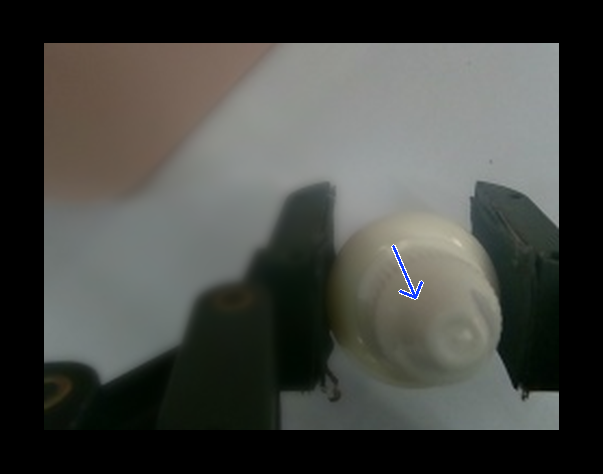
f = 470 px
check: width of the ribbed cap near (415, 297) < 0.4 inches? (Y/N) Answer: N.
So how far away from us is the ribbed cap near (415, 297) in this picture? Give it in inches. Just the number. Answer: 2.9
